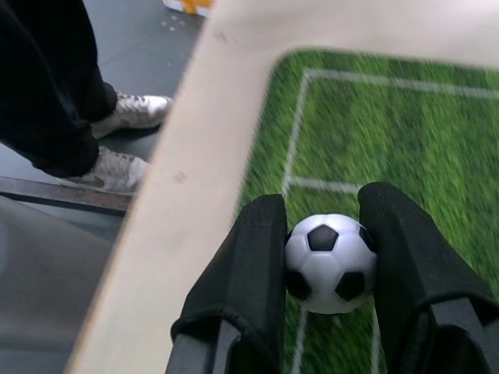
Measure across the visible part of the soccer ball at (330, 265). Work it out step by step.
True size ~ 2.1 cm
Opposite edges: (330, 214), (330, 314)
Apparent size = 314 - 214 = 100 px
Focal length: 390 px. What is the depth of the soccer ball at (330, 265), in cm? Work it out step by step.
Distance from the camera = focal length * true size / apparent size = 390 * 2.1 / 100 = 8.2 cm
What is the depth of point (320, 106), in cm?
14.2
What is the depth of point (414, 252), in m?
0.066
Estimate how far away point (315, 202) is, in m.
0.122
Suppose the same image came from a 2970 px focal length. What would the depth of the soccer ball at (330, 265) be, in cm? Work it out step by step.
Distance from the camera = focal length * true size / apparent size = 2970 * 2.1 / 100 = 62.4 cm
